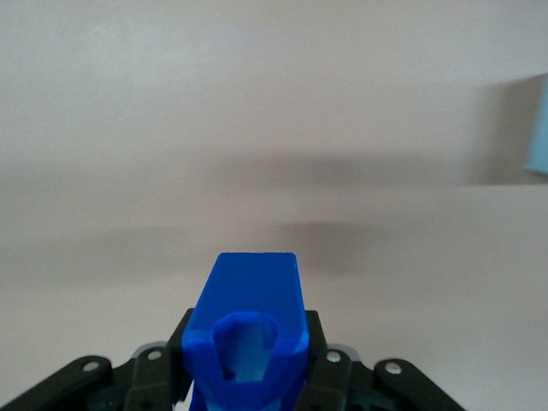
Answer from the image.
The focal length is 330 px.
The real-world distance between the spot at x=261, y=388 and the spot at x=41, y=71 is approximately 30 cm.
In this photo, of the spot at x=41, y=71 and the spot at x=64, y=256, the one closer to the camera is the spot at x=41, y=71.
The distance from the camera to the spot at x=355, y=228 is 33 cm.
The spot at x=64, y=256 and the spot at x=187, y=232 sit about 12 cm from each other.
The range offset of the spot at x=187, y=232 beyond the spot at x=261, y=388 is 21 cm.
